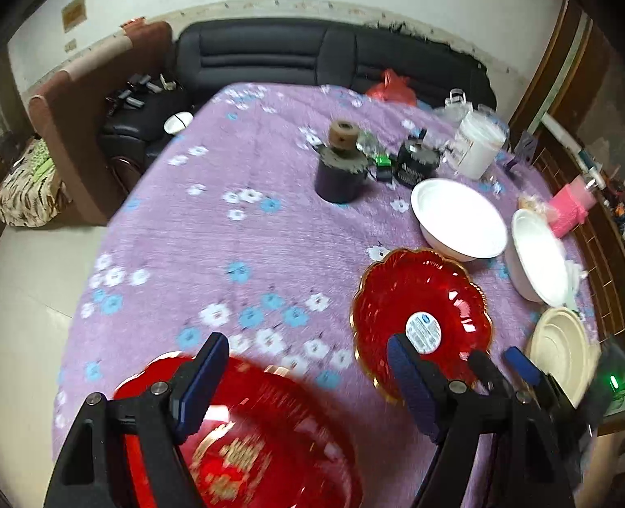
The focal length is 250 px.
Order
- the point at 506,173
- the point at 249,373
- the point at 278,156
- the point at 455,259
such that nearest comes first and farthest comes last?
the point at 249,373 → the point at 455,259 → the point at 278,156 → the point at 506,173

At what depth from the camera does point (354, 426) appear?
0.177 metres

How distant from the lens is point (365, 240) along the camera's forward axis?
0.904ft

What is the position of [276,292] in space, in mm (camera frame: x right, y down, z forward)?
(-34, 36, 234)

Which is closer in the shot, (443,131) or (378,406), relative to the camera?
(378,406)

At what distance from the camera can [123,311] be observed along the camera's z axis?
19.3 cm

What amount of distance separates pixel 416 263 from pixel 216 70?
1.339 meters

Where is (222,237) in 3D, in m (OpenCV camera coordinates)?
(-0.095, -0.019, 0.254)

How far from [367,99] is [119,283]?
533 millimetres

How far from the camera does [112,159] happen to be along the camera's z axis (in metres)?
0.862

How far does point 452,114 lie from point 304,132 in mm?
899

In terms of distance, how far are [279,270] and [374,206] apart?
14.6 cm

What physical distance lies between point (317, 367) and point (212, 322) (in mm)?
103

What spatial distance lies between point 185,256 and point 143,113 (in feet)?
3.454

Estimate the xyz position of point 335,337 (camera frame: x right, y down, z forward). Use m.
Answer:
(0.021, 0.075, 0.218)

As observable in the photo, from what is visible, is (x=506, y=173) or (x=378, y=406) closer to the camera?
(x=378, y=406)

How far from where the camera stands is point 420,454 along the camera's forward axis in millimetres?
163

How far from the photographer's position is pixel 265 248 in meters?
0.255

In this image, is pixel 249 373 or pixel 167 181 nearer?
pixel 249 373

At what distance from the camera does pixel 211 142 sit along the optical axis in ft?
1.095

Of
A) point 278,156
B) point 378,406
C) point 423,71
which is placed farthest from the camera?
point 423,71

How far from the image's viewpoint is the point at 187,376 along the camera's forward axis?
75 mm

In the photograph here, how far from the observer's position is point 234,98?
0.416m
